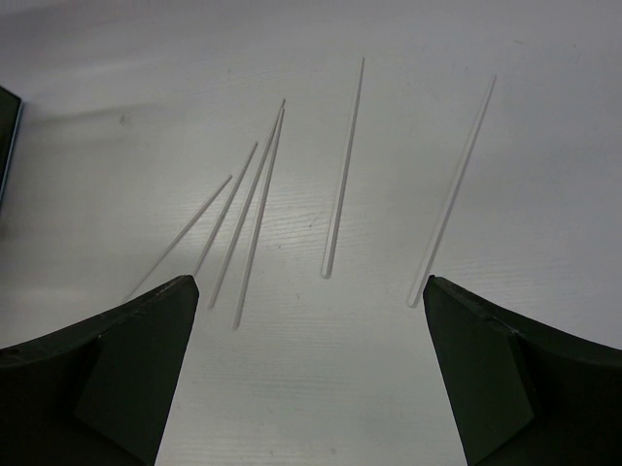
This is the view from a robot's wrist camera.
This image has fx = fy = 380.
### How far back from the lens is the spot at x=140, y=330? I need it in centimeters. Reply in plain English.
Relative to the camera, the spot at x=140, y=330 sits at a depth of 10.2 cm.

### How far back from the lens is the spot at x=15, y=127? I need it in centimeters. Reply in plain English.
Relative to the camera, the spot at x=15, y=127 sits at a depth of 49.2 cm.

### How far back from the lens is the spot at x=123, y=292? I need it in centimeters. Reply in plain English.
Relative to the camera, the spot at x=123, y=292 sits at a depth of 39.8 cm.

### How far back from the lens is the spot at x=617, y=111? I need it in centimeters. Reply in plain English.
Relative to the camera, the spot at x=617, y=111 sits at a depth of 32.4 cm.

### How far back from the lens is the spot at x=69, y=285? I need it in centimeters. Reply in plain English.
Relative to the camera, the spot at x=69, y=285 sits at a depth of 41.7 cm.

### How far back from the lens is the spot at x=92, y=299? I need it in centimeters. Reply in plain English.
Relative to the camera, the spot at x=92, y=299 sits at a depth of 40.5 cm.

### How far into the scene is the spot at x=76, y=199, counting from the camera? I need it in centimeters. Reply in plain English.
The depth of the spot at x=76, y=199 is 44.4 cm.

